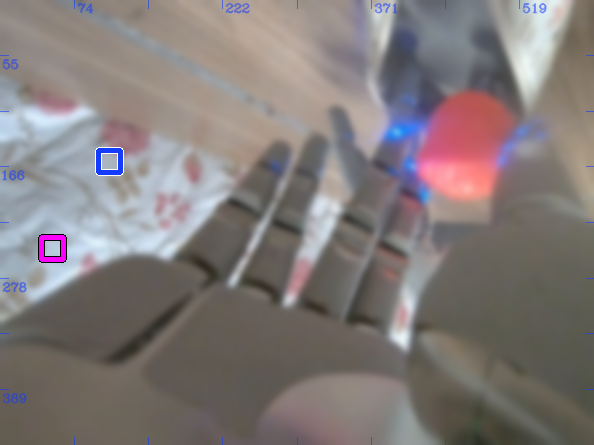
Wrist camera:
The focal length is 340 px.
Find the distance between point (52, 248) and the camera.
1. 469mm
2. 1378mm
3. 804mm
1. 469mm
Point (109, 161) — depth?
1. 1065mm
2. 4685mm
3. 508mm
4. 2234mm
3. 508mm
